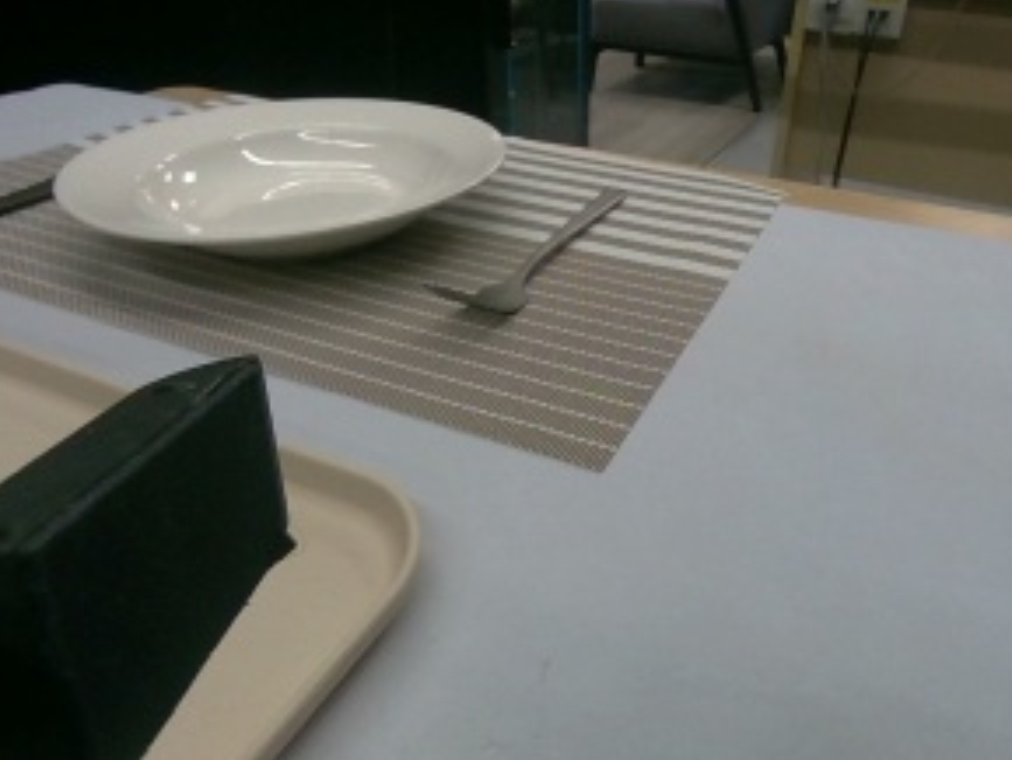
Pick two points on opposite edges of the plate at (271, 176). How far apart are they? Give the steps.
True size ≈ 19.8 cm
Edges: (57, 178), (481, 178)
Apparent size = 481 - 57 = 424 px
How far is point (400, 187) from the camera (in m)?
0.423
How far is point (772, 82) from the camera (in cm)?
341.9
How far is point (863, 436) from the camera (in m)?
0.263
